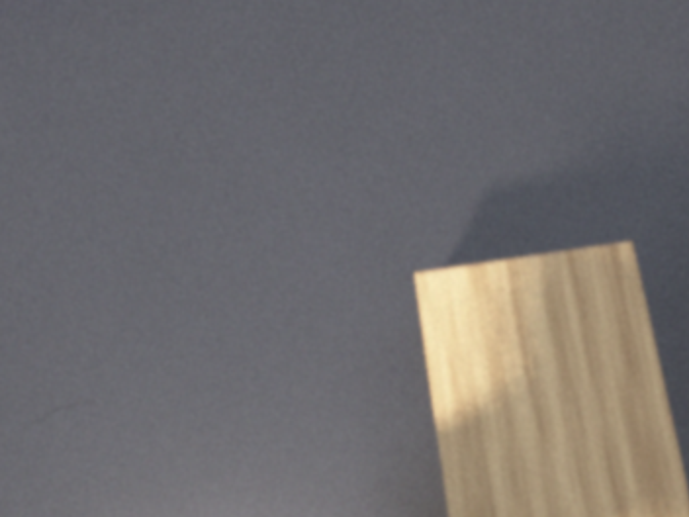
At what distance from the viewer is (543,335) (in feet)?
0.39

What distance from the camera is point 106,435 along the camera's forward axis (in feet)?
0.53

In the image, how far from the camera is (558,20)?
0.16m

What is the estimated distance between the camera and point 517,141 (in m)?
0.16

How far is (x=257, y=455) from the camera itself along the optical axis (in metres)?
0.15

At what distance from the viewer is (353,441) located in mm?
152

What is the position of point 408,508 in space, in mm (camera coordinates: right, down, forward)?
(14, 55, 147)

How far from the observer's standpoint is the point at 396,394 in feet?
0.50

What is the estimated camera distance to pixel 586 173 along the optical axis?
15.4cm

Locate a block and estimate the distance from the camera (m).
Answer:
[558, 433], 0.114 m
